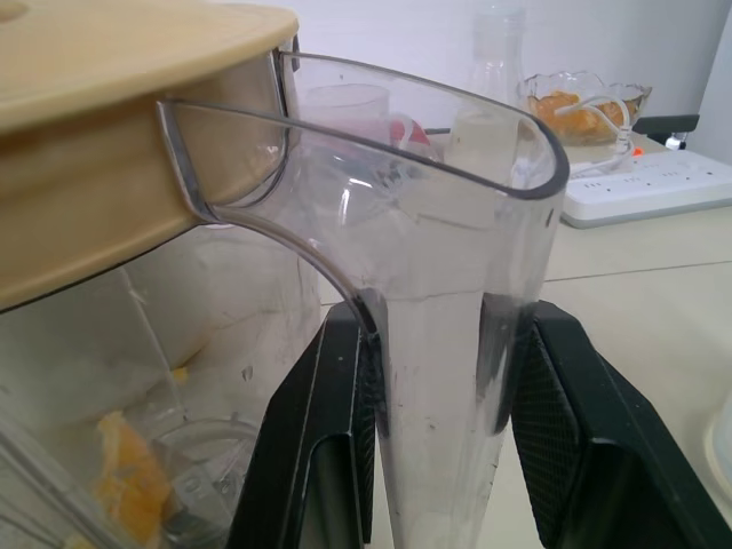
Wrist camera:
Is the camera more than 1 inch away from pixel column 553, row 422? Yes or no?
yes
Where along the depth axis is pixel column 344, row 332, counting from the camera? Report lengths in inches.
2.9 inches
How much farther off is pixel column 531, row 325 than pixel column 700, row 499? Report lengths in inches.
0.8 inches
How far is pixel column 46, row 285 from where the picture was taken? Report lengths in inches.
2.5 inches
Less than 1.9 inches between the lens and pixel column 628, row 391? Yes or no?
no
